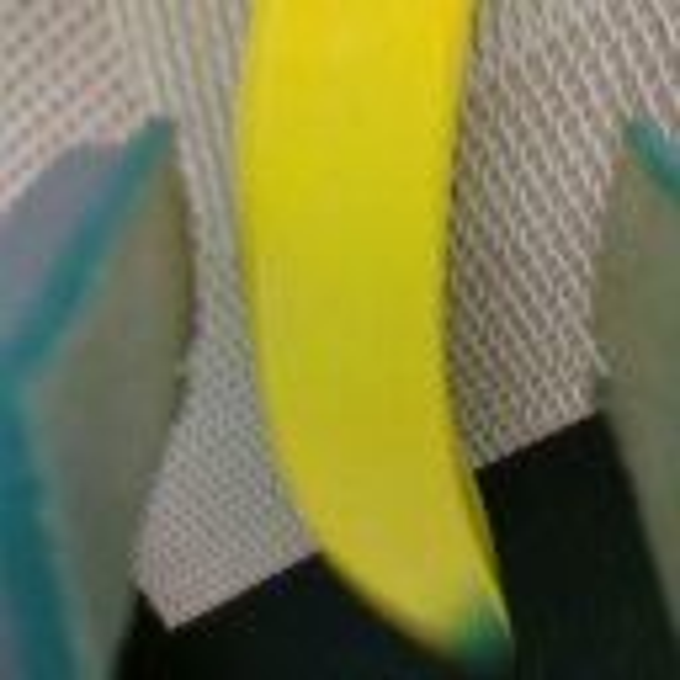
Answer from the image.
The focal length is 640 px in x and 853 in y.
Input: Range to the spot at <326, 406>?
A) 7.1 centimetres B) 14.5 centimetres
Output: A
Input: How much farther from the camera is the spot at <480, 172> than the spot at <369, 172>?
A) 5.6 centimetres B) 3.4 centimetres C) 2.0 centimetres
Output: C
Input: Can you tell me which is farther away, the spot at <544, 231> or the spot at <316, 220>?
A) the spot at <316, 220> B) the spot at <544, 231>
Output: B
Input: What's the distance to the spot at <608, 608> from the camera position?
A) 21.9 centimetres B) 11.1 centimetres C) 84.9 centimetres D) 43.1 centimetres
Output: B
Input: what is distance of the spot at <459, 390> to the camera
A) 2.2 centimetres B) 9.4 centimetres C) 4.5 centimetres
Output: B
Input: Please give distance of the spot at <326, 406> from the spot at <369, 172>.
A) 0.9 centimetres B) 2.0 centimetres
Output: B
